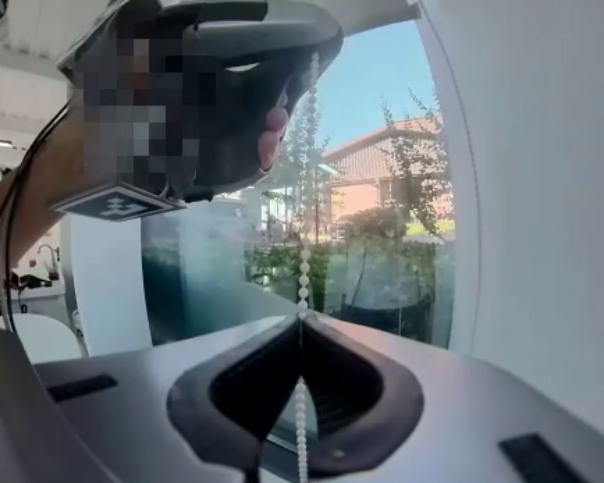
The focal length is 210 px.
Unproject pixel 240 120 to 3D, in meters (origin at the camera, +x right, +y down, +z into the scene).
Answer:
(-0.040, -0.076, 0.118)

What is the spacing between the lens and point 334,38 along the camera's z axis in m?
0.093

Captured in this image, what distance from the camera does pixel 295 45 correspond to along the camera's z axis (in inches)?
3.67

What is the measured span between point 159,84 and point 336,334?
159 millimetres

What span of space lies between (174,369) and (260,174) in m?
0.115

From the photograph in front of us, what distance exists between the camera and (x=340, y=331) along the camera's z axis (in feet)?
0.239

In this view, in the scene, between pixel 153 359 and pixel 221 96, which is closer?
pixel 153 359

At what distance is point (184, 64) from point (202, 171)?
2.70 inches

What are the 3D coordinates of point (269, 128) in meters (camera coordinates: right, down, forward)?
(-0.021, -0.069, 0.118)

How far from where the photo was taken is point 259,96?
113 mm

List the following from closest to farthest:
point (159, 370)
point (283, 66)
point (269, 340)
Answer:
point (159, 370) → point (269, 340) → point (283, 66)

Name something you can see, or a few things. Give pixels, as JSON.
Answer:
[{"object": "chain", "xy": [306, 201]}]

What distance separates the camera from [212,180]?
13.1 cm

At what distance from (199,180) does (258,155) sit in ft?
0.143

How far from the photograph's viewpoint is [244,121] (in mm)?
118

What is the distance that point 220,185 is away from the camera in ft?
0.439

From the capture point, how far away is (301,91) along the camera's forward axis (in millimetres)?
117
